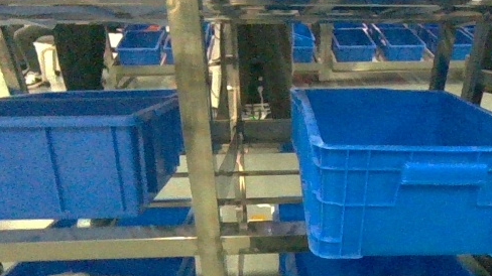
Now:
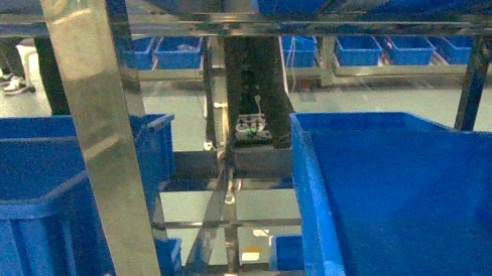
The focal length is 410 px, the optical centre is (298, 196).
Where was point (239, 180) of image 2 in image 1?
[247, 146]
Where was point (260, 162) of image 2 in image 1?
[265, 130]
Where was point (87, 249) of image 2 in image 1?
[150, 160]
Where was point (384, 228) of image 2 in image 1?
hidden
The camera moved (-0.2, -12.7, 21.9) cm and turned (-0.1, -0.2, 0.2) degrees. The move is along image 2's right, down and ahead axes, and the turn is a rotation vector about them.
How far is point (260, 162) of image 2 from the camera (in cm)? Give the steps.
In image 1: (265, 130)
Lens distortion: small
Without the rotation = (265, 130) rotated by (0.1, 0.2, -0.2) degrees = (266, 129)
Parallax in y = 129 - 162 = -33 px
Pixels from centre = 129 - 196 = -67 px
Depth = (focal length × move down - pixels from centre × move ahead) / parallax = (410 × (-12.7) - (-67) × 21.9) / (-33) = (-5207 - (-1467.3)) / (-33) = -3739.7 / (-33) = 113.3 cm
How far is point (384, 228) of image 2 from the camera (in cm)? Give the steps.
In image 1: hidden, so can't triangulate
Depth ≈ 69.9 cm
